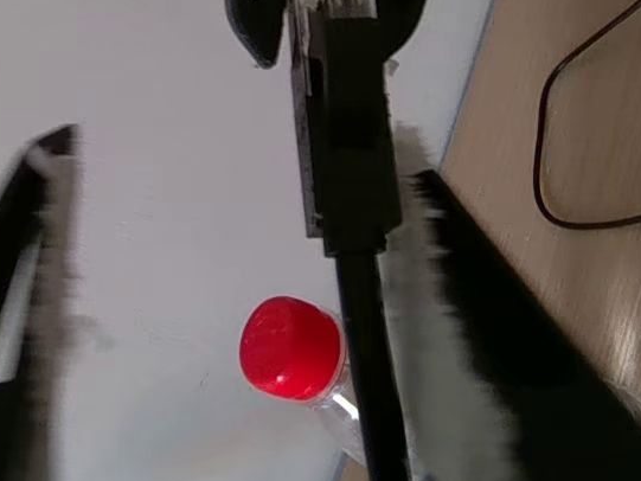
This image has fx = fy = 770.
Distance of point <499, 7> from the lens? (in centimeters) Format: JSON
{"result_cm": 54.4}
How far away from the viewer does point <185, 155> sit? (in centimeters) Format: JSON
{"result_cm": 43.1}
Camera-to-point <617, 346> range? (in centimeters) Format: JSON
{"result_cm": 40.7}
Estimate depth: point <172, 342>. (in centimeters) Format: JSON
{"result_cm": 43.9}
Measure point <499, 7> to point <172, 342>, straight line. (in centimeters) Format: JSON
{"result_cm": 31.6}
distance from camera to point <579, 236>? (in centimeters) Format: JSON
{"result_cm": 44.2}
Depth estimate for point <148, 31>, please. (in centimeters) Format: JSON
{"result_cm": 41.0}
